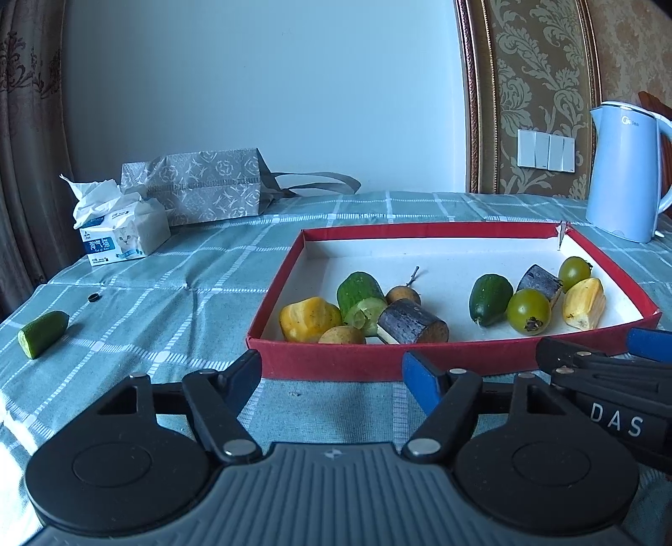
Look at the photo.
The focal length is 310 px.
How long would a straight line from the tissue pack at x=122, y=235 to the red-rimmed white tray at x=356, y=361 be? Give it in cm. Leave out the unit. 41.1
How far is the tissue pack at x=122, y=235 from where the picture was taken? Give it in cm. Leave out the unit. 39.3
I'd like the distance from the camera to the spot at x=429, y=182. Give it in cm. Leave out the unit. 71.8
How far back from the lens is the red-rimmed white tray at x=356, y=361? Give it in cm. Leave out the unit. 17.5
What's the depth to the grey patterned bag at x=202, y=185? Give it in cm. Leave out the unit. 50.2
